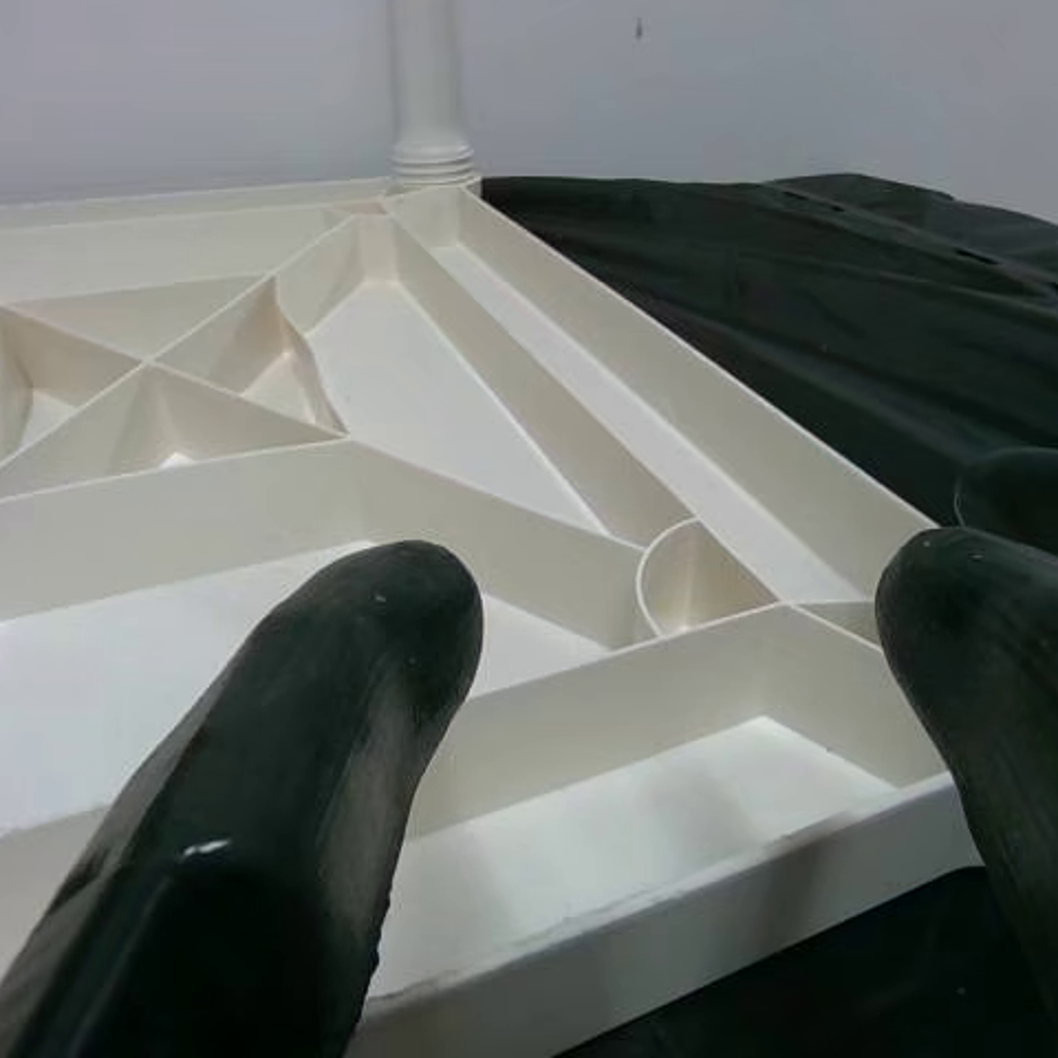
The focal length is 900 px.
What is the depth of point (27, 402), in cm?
27.2
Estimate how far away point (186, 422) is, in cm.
24.4
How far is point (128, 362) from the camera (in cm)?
25.9
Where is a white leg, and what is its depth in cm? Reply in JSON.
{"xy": [433, 153], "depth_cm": 47.2}
